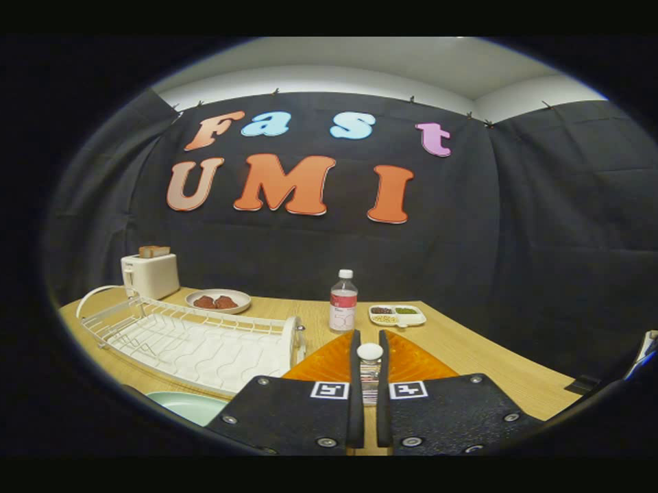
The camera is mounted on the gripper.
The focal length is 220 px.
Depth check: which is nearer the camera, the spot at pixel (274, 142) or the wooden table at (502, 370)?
the wooden table at (502, 370)
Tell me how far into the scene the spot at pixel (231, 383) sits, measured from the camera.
Roughly 24.3 centimeters from the viewpoint.
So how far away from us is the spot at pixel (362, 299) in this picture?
80.4 centimeters.
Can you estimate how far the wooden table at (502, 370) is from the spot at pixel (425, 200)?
The distance is about 71.6 centimeters.
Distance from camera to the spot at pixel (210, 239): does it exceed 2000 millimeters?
Nope
